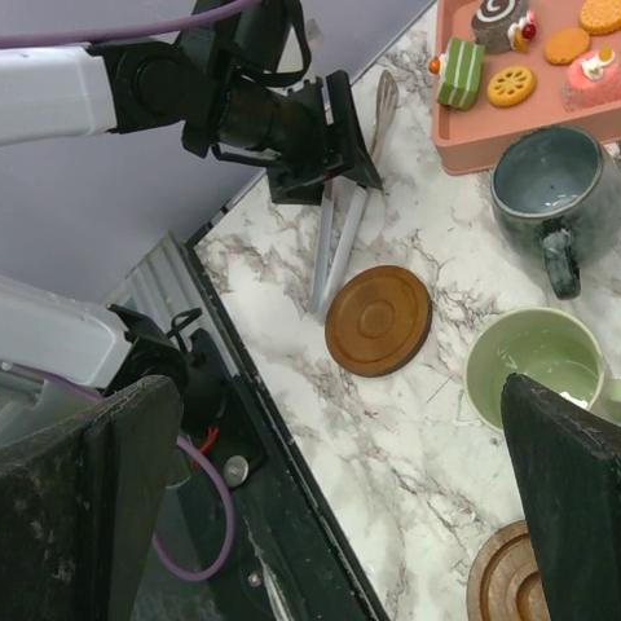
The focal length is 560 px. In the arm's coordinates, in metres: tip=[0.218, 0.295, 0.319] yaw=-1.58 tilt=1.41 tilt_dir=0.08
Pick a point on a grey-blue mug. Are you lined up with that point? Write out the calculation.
Grey-blue mug: pixel (558, 177)
Spot straight below the gripper: (573, 533)
Offset right in the image ≈ 0.049 m, after correcting for the viewing angle (in raw pixels, the point is left of the landing spot)
Offset up in the image ≈ 0.238 m
Image right, in the arm's axes = (cos(yaw), sin(yaw)) = (cos(-1.58), sin(-1.58)) = (-0.009, -1.000)
Image up, in the arm's axes = (-sin(yaw), cos(yaw)) = (1.000, -0.009)
Move = offset right × image right + offset up × image up = 0.049 × (-0.009, -1.000) + 0.238 × (1.000, -0.009) = (0.238, -0.051) m
New position = tip + move = (0.218, 0.295) + (0.238, -0.051) = (0.456, 0.244) m
Distance to move = √(0.238² + (-0.051)²) = 0.243 m
Lined up (within 0.02 m)? 0.243 ≥ 0.02, so no
